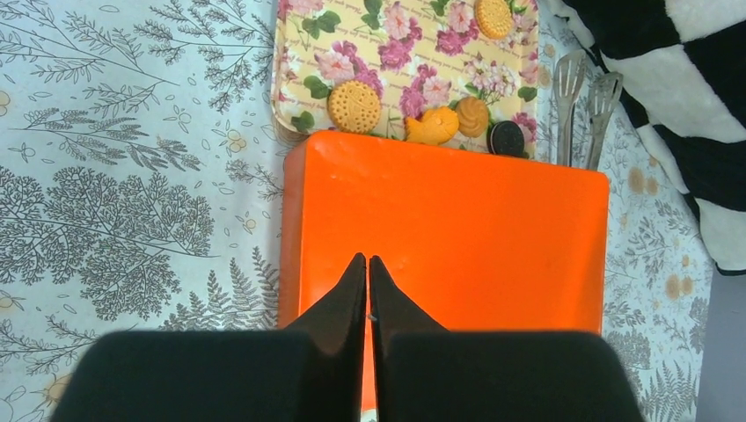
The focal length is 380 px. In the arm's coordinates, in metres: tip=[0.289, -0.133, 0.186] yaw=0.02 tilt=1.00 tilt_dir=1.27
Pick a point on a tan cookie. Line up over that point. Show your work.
Tan cookie: pixel (353, 105)
Going straight down, the gripper lands at: (286, 250)
Gap right in the picture ≈ 0.063 m
Gap up in the picture ≈ 0.125 m
Picture right, in the arm's axes = (cos(yaw), sin(yaw)) = (cos(0.02), sin(0.02)) = (1.000, 0.020)
Picture up, in the arm's axes = (-sin(yaw), cos(yaw)) = (-0.020, 1.000)
Move = gap right × picture right + gap up × picture up = 0.063 × (1.000, 0.020) + 0.125 × (-0.020, 1.000) = (0.060, 0.126) m
New position = tip + move = (0.289, -0.133) + (0.060, 0.126) = (0.349, -0.007) m
Distance to move = √(0.060² + 0.126²) = 0.140 m
Lined up to begin with (within 0.02 m)? 0.140 ≥ 0.02, so no
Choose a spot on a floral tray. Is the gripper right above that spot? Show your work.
Floral tray: pixel (413, 48)
Going straight down, the gripper lands at: (286, 250)
Gap right in the picture ≈ 0.131 m
Gap up in the picture ≈ 0.197 m
Picture right, in the arm's axes = (cos(yaw), sin(yaw)) = (cos(0.02), sin(0.02)) = (1.000, 0.020)
Picture up, in the arm's axes = (-sin(yaw), cos(yaw)) = (-0.020, 1.000)
Move = gap right × picture right + gap up × picture up = 0.131 × (1.000, 0.020) + 0.197 × (-0.020, 1.000) = (0.127, 0.200) m
New position = tip + move = (0.289, -0.133) + (0.127, 0.200) = (0.416, 0.067) m
Distance to move = √(0.127² + 0.200²) = 0.237 m
Lined up (within 0.02 m)? 0.237 ≥ 0.02, so no
